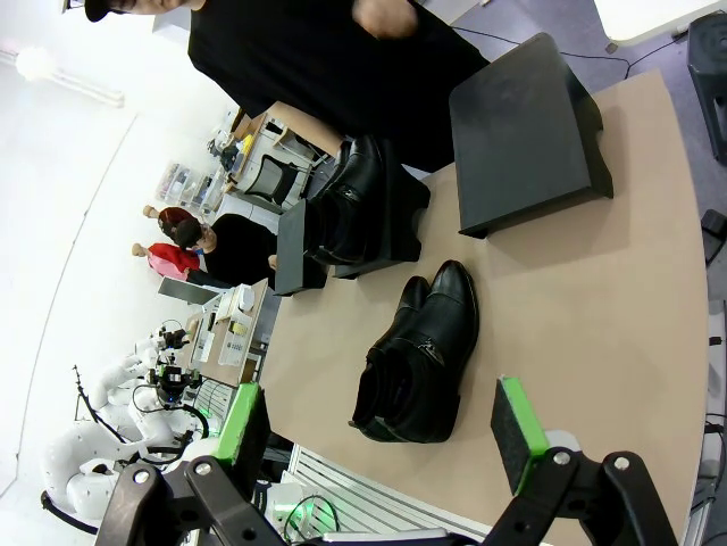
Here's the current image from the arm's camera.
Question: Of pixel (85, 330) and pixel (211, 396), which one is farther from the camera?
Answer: pixel (85, 330)

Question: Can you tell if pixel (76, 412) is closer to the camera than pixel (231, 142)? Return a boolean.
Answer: true

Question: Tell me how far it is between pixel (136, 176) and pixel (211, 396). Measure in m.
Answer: 4.35 m

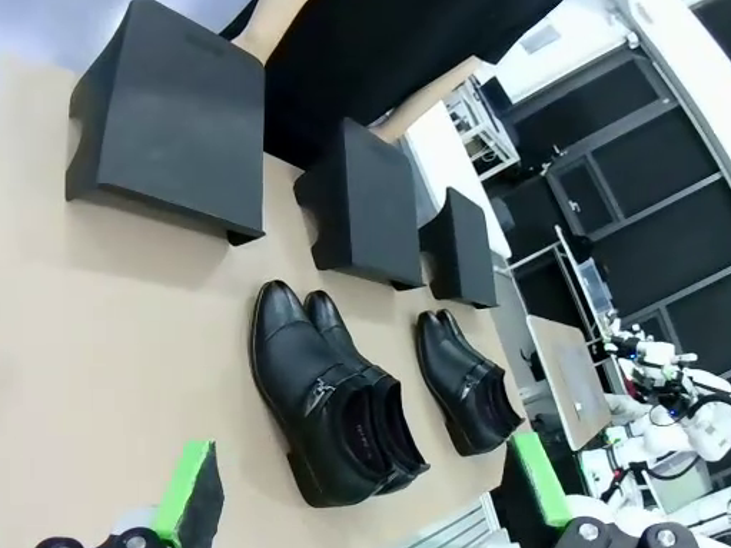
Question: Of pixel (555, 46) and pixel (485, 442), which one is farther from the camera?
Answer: pixel (555, 46)

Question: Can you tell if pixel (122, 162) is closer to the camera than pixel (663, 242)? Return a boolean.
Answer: true

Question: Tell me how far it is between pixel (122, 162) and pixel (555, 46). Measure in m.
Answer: 6.09 m

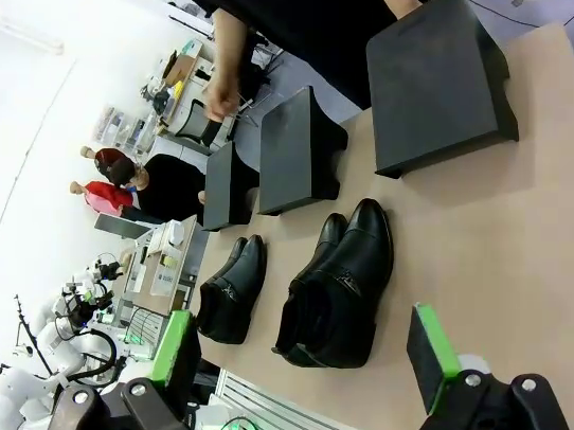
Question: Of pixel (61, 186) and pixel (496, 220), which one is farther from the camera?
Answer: pixel (61, 186)

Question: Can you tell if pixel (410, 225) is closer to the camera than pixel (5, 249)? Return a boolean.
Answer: true

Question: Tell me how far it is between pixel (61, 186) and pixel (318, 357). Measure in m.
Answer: 5.59 m

